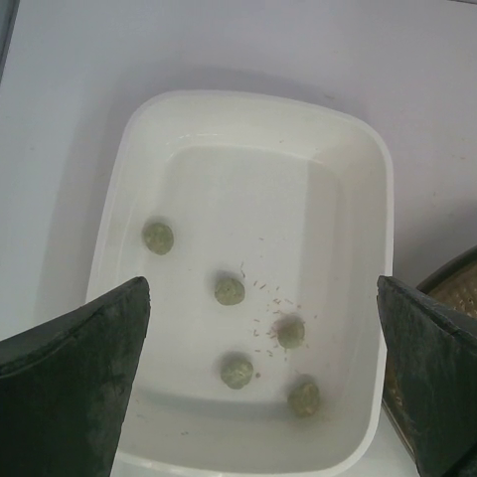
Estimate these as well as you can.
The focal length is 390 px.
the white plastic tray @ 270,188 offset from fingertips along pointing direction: 25.7 centimeters
